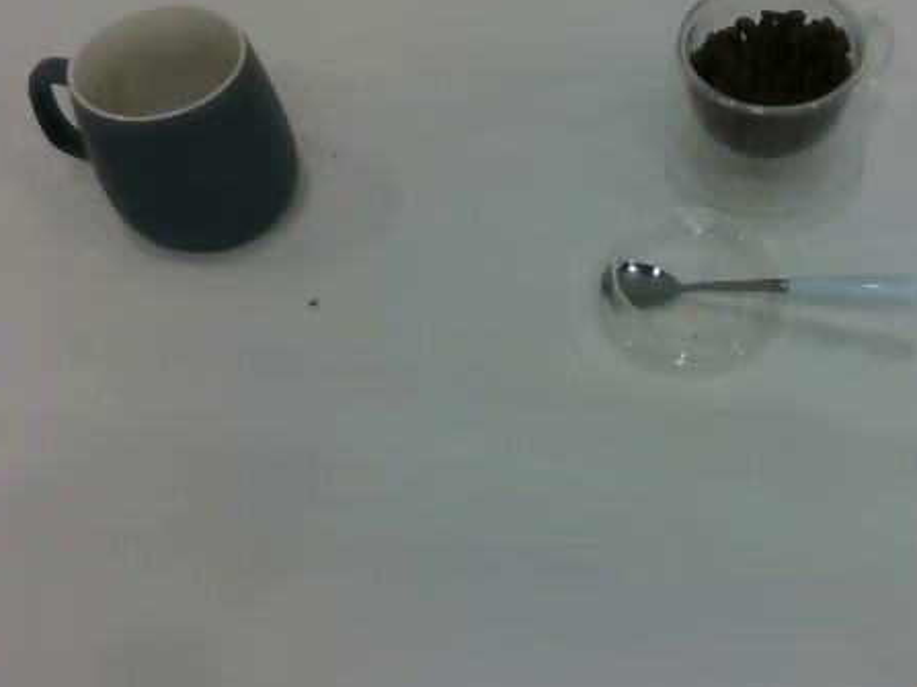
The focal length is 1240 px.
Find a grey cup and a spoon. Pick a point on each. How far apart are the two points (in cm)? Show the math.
Grey cup: at (183, 144), depth ≈ 54.5 cm
Spoon: at (764, 288), depth ≈ 58.2 cm
Difference across the image ≈ 26.4 cm
Depth difference = 58.2 − 54.5 = 3.7 cm
Straight-line distance = √(difference across the image² + depth difference²) = √(26.4² + 3.7²) = 26.7 cm
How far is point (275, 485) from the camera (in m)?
0.54
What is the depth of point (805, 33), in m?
0.57
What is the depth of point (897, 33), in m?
0.67
